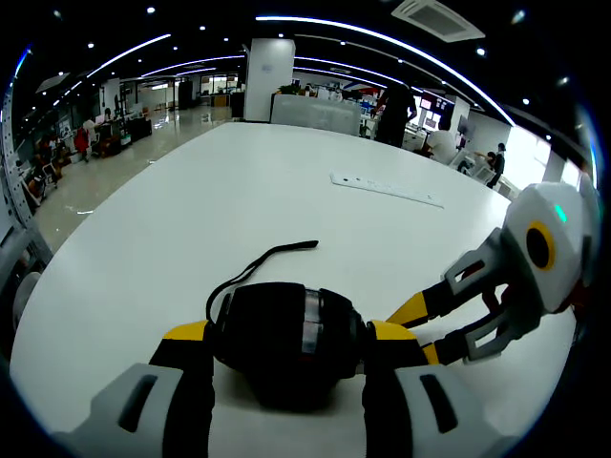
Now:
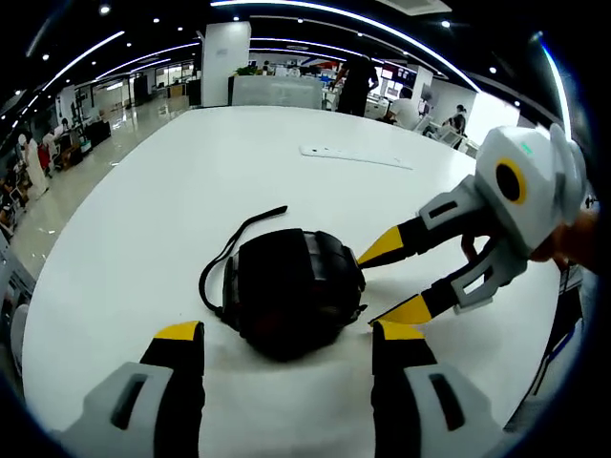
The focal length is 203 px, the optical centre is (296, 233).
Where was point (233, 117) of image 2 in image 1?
[271, 135]
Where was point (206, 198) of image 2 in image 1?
[232, 216]
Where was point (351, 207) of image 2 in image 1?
[376, 244]
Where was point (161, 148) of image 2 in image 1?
[196, 157]
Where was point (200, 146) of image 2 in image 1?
[235, 161]
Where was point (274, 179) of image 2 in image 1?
[302, 206]
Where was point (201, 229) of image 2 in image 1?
[221, 247]
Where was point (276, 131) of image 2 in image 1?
[311, 155]
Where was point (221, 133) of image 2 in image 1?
[257, 150]
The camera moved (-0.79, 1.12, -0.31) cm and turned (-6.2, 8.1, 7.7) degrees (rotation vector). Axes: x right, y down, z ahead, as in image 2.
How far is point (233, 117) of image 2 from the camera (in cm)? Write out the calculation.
Same point in image 1: (271, 135)
Lens distortion: too large to triangulate
Estimated depth ≈ 59.7 cm
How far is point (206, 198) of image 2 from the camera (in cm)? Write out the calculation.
Same point in image 1: (232, 216)
Lens distortion: too large to triangulate
Estimated depth ≈ 25.9 cm
